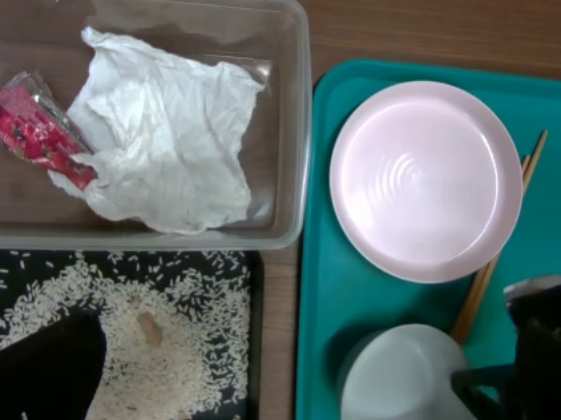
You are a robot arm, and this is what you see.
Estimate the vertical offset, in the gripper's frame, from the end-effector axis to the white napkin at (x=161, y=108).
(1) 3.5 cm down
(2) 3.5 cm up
(1)
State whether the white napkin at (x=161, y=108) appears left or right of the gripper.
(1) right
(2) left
(2)
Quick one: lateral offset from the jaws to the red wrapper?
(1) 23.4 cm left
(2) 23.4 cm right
(1)
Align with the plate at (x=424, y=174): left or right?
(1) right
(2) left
(1)
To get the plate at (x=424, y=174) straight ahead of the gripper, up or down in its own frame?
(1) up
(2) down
(2)
